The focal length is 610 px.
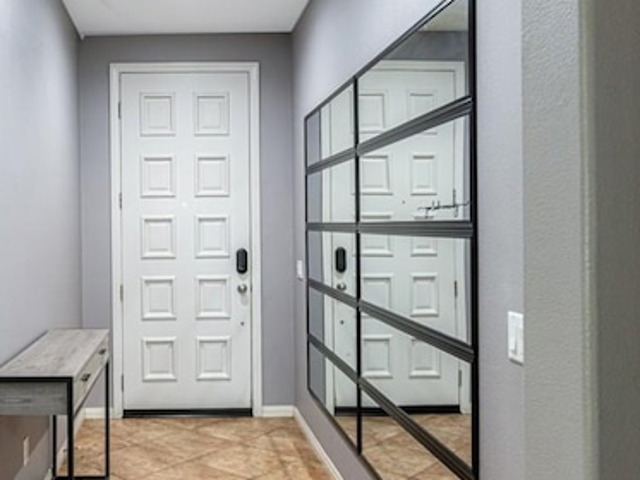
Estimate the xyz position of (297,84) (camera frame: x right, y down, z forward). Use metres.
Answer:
(-0.16, -1.03, 4.05)

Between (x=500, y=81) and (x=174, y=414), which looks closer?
(x=500, y=81)

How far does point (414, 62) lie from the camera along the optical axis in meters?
1.99

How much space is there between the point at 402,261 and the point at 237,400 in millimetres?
2564

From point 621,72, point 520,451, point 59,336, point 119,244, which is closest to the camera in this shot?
point 621,72

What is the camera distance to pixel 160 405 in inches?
166

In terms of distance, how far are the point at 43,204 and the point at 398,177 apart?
1.86m

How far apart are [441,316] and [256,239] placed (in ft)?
8.32

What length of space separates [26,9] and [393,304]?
6.76ft

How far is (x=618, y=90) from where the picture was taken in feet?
3.24

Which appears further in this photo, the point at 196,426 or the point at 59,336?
the point at 196,426

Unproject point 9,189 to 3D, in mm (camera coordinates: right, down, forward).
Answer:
(-1251, -204, 2324)

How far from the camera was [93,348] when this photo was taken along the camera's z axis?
256 centimetres

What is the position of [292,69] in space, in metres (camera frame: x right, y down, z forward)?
(-0.20, -1.18, 4.21)

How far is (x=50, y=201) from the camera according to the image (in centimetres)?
312

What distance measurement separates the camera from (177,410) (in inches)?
166

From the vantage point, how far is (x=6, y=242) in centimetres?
227

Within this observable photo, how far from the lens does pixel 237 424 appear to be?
13.5ft

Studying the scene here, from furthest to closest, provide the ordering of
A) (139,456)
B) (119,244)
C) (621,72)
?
(119,244), (139,456), (621,72)

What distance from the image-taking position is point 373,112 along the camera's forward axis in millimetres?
2381

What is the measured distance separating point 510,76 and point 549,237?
0.55 m

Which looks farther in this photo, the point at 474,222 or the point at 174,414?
the point at 174,414

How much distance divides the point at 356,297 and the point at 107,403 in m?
1.30
